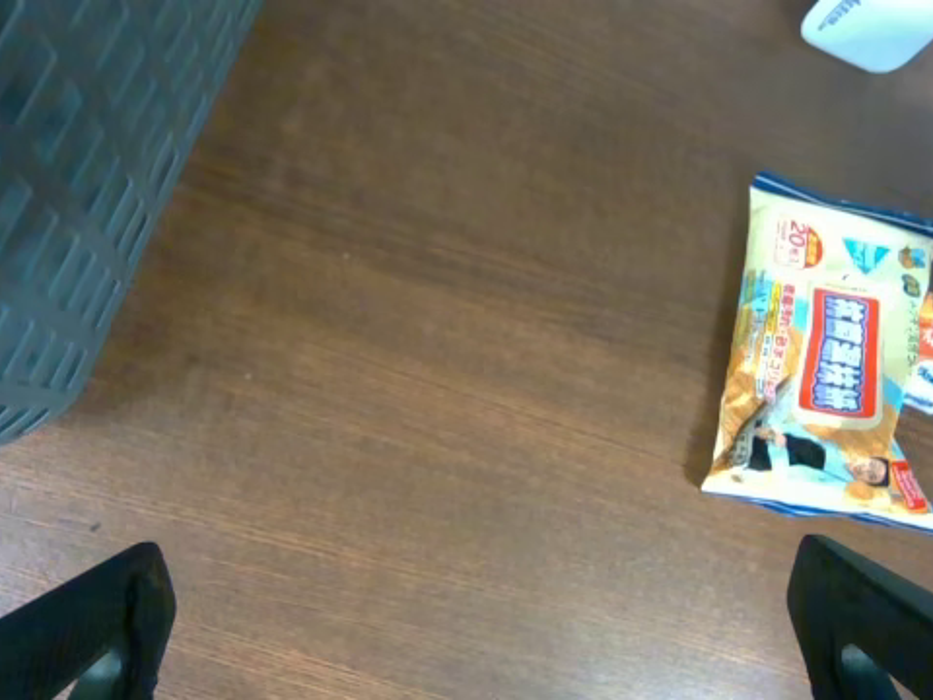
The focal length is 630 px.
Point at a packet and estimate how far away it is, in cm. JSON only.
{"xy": [809, 459], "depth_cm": 38.1}
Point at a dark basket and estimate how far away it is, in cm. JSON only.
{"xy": [37, 98], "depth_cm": 18.6}
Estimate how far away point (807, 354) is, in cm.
39.6
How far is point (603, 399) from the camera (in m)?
0.397
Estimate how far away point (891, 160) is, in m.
0.484
